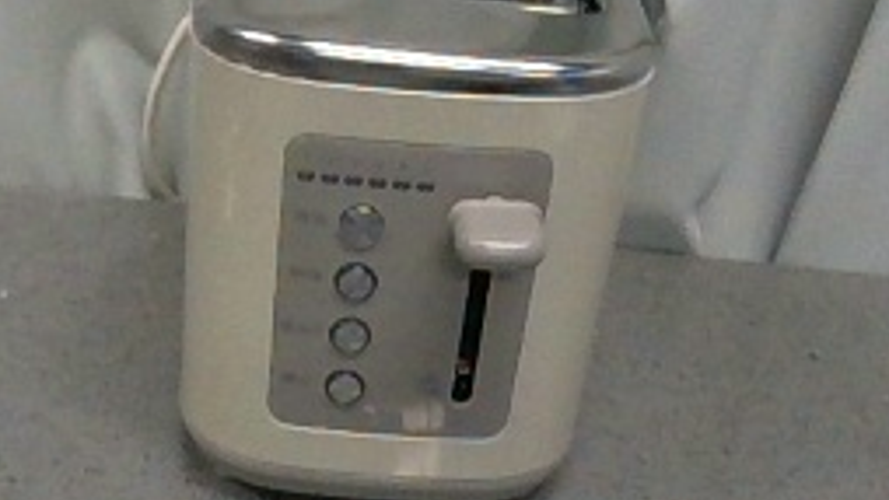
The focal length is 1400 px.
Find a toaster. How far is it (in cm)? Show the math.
Position in the image: (418, 36)
Edge pixels: (184, 168), (621, 198)
Apparent size = sqrt((621 - 184)^2 + (198 - 168)^2) = 438 px
Actual size ≈ 14.2 cm
Distance = focal length * actual size / apparent size = 1400 * 14.2 / 438 = 45.4 cm
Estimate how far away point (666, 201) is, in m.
0.70
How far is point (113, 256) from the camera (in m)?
0.69
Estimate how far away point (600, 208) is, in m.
0.45
